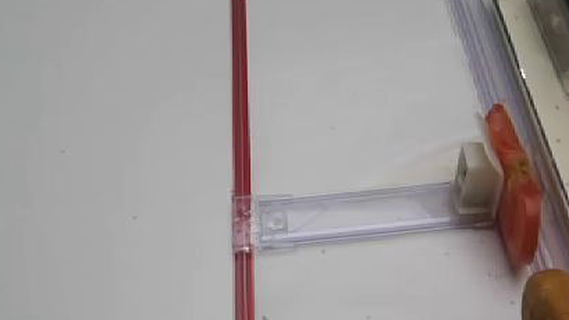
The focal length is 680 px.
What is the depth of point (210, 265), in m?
0.393
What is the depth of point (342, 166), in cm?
43.1
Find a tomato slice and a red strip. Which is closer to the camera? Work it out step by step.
Tomato slice: at (522, 195), depth ≈ 34.6 cm
Red strip: at (244, 260), depth ≈ 39.4 cm
Compare the depths: 34.6 < 39.4
Closer: tomato slice
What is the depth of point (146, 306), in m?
0.379
